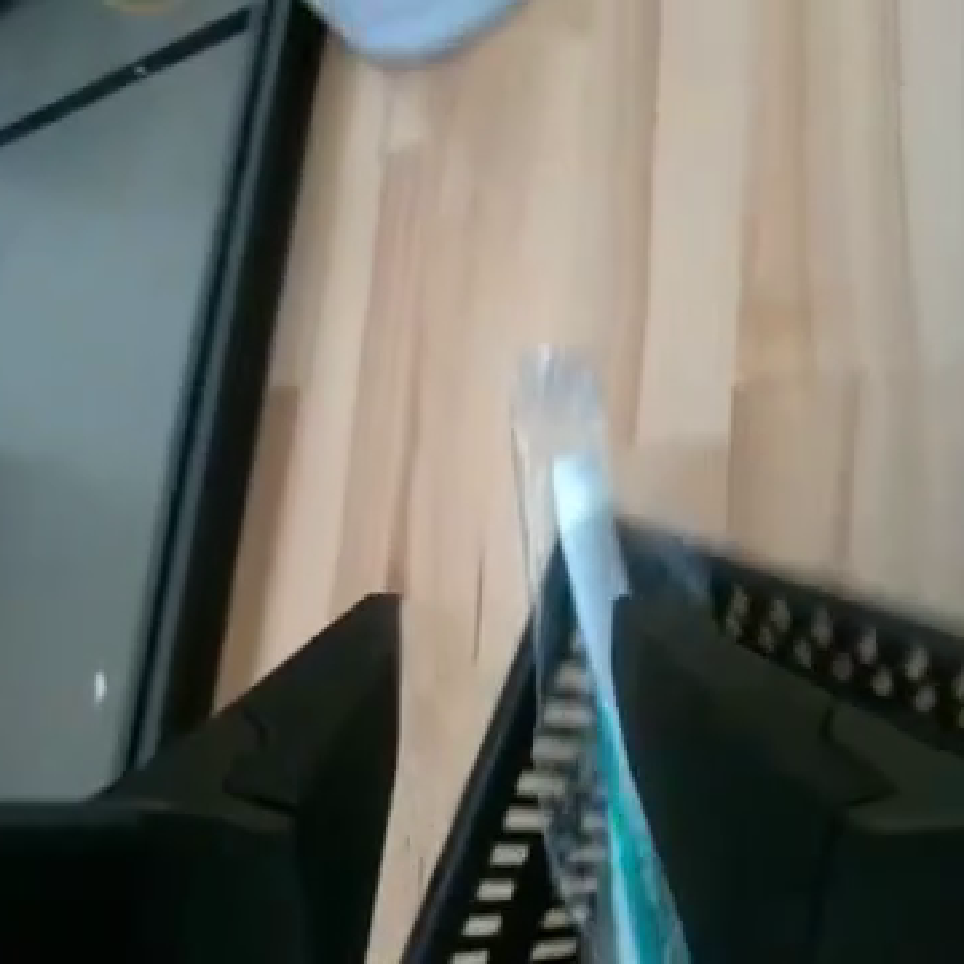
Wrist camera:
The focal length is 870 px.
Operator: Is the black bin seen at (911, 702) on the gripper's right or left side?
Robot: right
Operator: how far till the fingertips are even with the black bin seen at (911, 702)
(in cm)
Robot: 0.7
